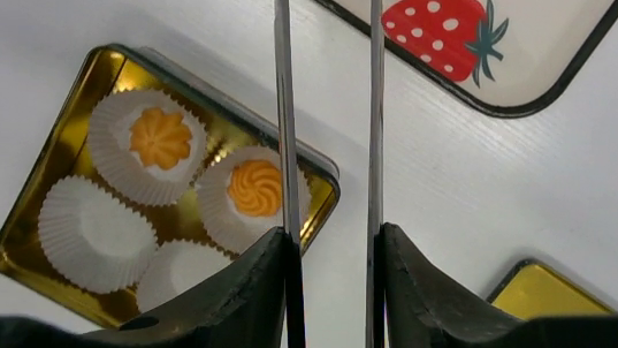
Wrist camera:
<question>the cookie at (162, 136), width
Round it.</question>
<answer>4 cm</answer>
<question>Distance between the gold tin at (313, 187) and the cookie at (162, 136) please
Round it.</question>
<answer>11 cm</answer>
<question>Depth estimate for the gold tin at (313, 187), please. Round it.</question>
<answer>29 cm</answer>
